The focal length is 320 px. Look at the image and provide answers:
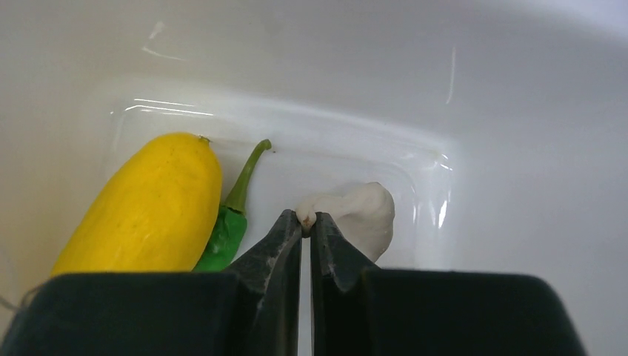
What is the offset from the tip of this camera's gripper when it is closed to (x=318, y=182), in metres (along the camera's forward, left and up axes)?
(0.076, -0.007, 0.014)

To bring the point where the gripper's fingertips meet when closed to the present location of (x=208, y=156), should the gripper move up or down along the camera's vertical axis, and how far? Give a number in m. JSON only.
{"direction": "up", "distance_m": 0.028}

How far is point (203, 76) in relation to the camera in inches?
7.42

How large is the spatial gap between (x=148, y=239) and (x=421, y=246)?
19.6 centimetres

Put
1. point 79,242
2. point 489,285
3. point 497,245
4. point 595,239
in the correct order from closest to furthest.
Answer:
point 489,285 → point 79,242 → point 595,239 → point 497,245

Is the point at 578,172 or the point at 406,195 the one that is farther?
the point at 406,195

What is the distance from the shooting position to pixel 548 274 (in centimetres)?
18.2

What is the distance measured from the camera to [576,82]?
0.456 ft

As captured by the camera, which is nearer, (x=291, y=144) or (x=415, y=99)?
(x=415, y=99)

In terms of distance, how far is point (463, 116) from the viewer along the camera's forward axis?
0.20 metres

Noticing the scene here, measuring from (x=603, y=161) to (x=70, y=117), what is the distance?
0.908 ft

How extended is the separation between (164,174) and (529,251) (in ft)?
0.70

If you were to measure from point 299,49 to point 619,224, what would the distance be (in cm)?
18.0

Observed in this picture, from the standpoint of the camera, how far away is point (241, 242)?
21.0cm

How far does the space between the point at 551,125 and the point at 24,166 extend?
26.2 cm

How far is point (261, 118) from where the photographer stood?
21.3 centimetres

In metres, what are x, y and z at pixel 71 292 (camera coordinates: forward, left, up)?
(0.032, 0.024, -0.012)

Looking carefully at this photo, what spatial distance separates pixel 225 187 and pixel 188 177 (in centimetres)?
5.2

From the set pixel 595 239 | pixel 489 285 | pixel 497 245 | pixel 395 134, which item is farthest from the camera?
pixel 395 134

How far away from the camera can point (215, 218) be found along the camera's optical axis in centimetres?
17.1

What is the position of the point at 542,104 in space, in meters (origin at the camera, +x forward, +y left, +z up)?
(0.161, -0.118, 0.037)

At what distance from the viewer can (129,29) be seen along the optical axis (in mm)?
148

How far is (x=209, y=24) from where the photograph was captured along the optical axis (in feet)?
0.48

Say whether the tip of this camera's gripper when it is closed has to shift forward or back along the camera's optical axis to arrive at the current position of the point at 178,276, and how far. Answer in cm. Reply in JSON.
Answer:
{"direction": "back", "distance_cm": 11.6}

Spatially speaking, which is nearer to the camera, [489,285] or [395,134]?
[489,285]

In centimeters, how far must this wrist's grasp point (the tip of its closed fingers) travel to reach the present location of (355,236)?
4.5

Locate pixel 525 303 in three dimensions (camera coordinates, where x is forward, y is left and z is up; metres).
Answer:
(0.031, -0.021, -0.013)
